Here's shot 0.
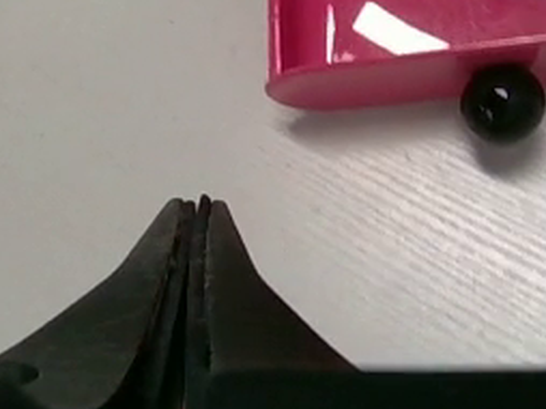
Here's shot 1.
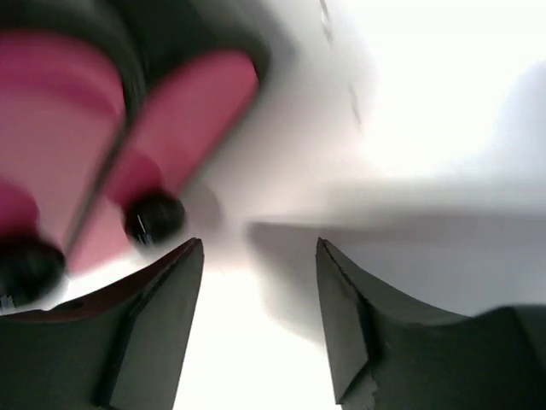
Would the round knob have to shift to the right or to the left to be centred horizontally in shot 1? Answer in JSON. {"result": "right"}
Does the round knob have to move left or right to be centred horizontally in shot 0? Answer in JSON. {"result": "left"}
